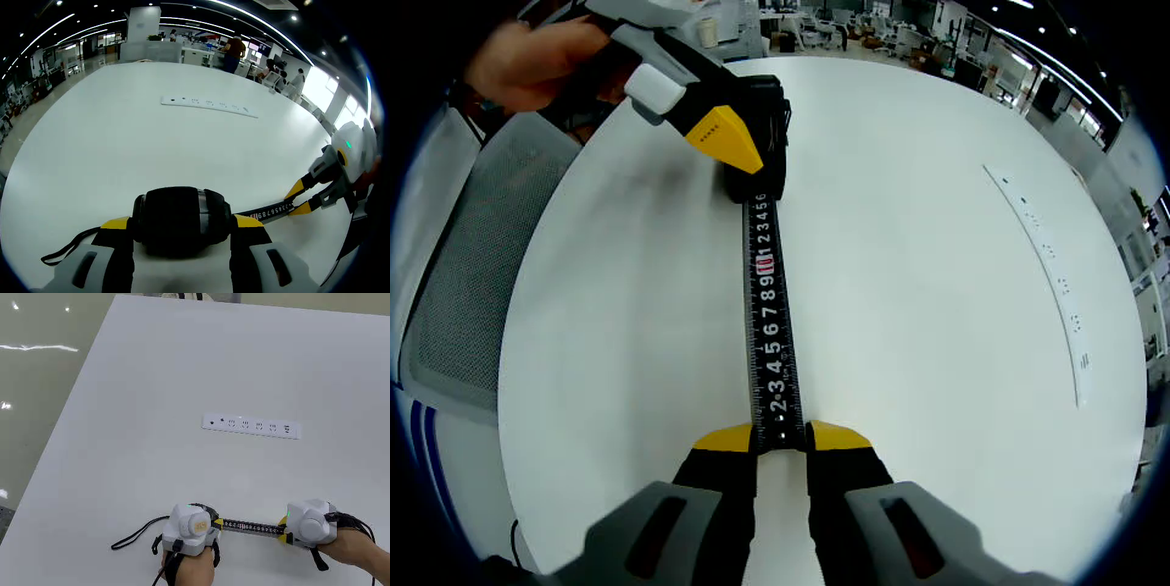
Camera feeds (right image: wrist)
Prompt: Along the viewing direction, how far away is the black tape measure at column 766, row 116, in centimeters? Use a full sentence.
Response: Looking through the camera, the black tape measure at column 766, row 116 is about 12.9 cm away.

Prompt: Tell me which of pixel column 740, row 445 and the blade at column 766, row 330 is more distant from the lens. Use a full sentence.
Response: Of pixel column 740, row 445 and the blade at column 766, row 330, the camera is farther from the blade at column 766, row 330.

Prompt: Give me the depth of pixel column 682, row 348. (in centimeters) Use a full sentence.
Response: The image puts pixel column 682, row 348 at a depth of 14.5 cm.

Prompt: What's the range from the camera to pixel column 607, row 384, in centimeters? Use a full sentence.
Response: Pixel column 607, row 384 appears at a camera distance of 13.5 cm.

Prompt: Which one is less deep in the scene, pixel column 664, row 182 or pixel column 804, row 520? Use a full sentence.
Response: Comparing how far pixel column 664, row 182 and pixel column 804, row 520 are from the camera, the nearer is pixel column 804, row 520.

